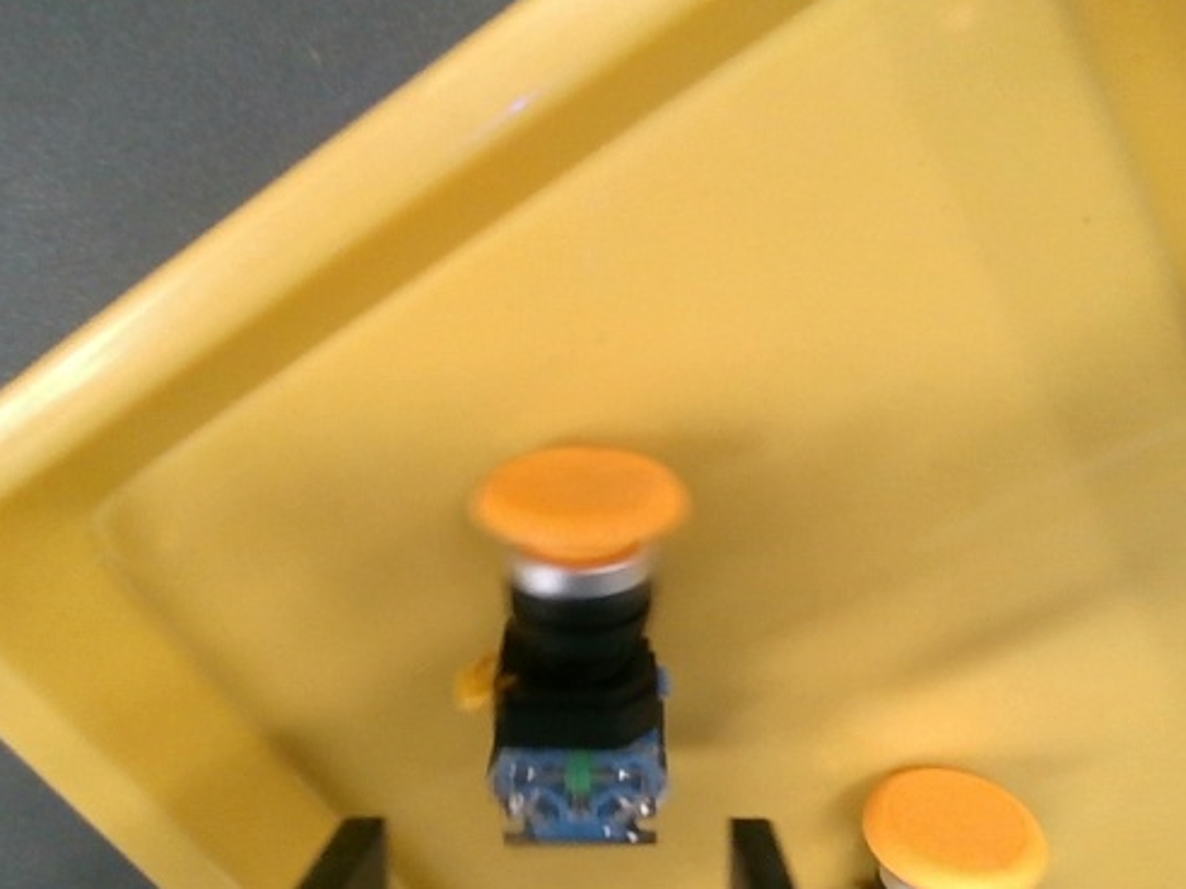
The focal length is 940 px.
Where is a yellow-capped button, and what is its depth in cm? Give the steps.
Location: (946, 832)
Edges: (866, 835), (1042, 835)
Span in pixels = 1042 - 866 = 176 px
Physical span ≈ 3.7 cm
Distance from the camera = focal length · physical span / span in pixels = 940 · 3.7 / 176 = 19.8 cm
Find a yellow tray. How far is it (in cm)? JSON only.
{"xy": [963, 268], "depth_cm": 18.3}
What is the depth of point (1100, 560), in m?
0.208
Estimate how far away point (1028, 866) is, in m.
0.196
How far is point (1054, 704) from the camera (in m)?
0.221
